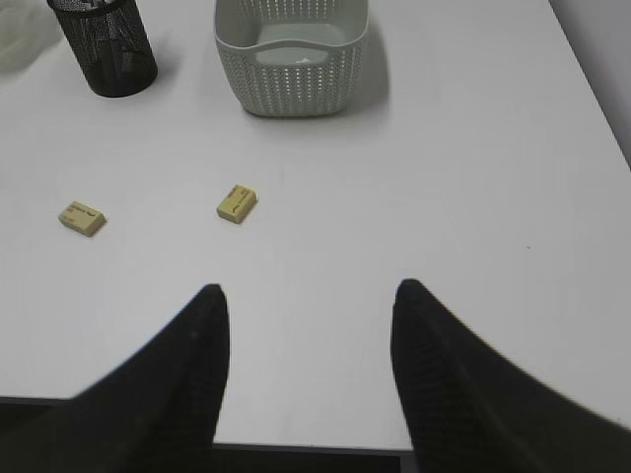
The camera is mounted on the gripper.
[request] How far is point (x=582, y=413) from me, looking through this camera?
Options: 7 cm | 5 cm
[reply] 7 cm
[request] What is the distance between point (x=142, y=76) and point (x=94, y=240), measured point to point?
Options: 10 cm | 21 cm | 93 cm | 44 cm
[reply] 21 cm
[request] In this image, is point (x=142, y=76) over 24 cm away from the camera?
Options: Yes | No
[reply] Yes
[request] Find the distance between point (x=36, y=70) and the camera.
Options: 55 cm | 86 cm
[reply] 55 cm
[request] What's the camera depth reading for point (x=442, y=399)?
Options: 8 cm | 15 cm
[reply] 8 cm
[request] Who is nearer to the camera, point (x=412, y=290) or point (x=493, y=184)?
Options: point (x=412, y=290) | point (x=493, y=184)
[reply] point (x=412, y=290)
